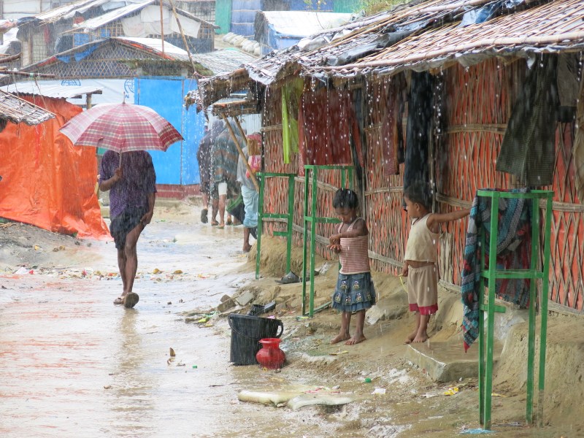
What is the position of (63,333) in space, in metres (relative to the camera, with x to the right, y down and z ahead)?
(-2.48, 1.25, 17.84)

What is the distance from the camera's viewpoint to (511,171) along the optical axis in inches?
458

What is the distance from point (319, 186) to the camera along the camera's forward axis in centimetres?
2162

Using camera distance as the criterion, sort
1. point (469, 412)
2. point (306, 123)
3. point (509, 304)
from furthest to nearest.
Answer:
point (306, 123), point (509, 304), point (469, 412)

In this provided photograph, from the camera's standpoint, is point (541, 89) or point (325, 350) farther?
point (325, 350)

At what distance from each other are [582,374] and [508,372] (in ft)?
4.86

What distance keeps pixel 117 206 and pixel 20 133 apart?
12.9 metres

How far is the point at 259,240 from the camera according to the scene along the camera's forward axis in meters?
22.5

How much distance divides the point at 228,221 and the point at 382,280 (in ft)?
74.1

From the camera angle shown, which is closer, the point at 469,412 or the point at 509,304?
the point at 469,412

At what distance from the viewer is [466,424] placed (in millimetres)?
10047

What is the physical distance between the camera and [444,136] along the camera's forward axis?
15133 millimetres

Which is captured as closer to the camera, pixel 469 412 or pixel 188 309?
pixel 469 412

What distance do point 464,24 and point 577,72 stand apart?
263 centimetres

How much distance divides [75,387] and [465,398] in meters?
3.81

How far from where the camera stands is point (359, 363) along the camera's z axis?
13664 mm

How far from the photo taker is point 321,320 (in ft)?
55.1

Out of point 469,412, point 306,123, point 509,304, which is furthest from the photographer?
point 306,123

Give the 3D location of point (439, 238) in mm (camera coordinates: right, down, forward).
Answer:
(1363, 179, 15258)

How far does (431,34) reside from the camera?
13.4m

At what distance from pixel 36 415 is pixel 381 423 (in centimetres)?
258

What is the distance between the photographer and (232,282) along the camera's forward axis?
2336cm

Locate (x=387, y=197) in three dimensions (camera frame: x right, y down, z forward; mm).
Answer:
(1017, -228, 17437)
